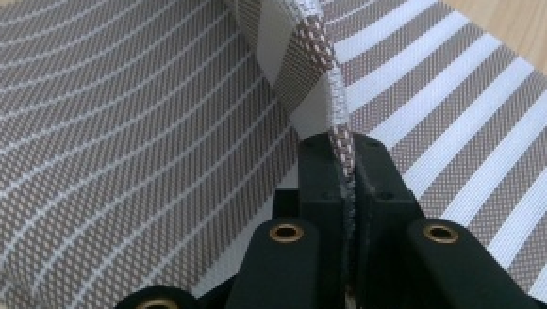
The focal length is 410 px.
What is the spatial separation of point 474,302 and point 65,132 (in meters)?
0.154

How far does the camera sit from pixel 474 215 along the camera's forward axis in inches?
6.91

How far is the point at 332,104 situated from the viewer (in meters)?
0.105

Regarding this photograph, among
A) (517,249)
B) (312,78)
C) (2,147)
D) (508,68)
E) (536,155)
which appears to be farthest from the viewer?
(508,68)

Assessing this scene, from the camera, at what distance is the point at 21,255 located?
5.31 inches

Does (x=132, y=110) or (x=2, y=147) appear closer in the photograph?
(x=2, y=147)

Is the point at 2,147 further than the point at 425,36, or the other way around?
the point at 425,36

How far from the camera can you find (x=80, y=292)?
5.25 inches

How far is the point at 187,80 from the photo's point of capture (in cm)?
19.4

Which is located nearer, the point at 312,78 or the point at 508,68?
the point at 312,78

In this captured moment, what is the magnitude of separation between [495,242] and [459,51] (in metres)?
0.109

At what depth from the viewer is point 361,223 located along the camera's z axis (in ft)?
0.280

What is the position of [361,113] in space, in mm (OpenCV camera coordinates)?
(43, -20, 195)

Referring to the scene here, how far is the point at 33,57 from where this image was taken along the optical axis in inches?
7.19

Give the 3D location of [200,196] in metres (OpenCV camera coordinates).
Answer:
(-0.028, 0.016, 0.160)

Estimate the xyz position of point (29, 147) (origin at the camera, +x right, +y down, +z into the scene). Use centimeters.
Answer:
(-8.7, -0.3, 15.2)

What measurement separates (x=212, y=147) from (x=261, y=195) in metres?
0.030

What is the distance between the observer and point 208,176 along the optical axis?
166mm

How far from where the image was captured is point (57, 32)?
19.6 cm

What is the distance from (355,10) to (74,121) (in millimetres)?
156

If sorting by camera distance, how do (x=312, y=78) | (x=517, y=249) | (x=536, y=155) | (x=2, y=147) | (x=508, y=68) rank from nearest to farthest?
(x=312, y=78) < (x=2, y=147) < (x=517, y=249) < (x=536, y=155) < (x=508, y=68)

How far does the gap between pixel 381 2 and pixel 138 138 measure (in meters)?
0.159

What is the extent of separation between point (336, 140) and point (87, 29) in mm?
155
